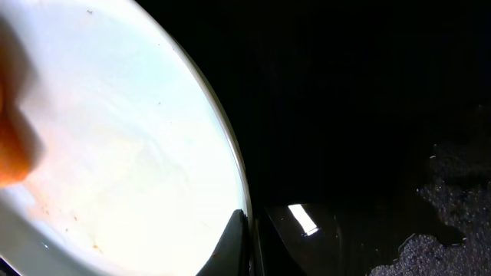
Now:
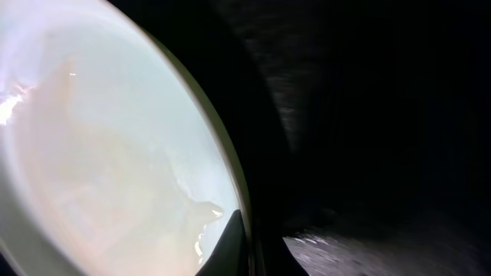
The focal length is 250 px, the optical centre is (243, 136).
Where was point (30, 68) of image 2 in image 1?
out of view
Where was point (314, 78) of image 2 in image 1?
moved
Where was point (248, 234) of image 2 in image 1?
on the gripper
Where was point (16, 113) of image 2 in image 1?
out of view
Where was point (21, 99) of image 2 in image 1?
out of view
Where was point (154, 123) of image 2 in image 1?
out of view
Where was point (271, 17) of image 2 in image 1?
moved
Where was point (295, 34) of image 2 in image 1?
moved
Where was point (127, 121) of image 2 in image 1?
out of view
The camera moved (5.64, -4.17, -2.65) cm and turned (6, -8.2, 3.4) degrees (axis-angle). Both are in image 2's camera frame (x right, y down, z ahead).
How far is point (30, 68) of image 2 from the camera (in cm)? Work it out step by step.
Same point in image 1: out of view, so can't triangulate
Depth by eye ≈ 11.7 cm
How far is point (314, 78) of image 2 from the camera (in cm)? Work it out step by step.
Same point in image 1: it moved, so can't triangulate
Depth by eye ≈ 7.3 cm
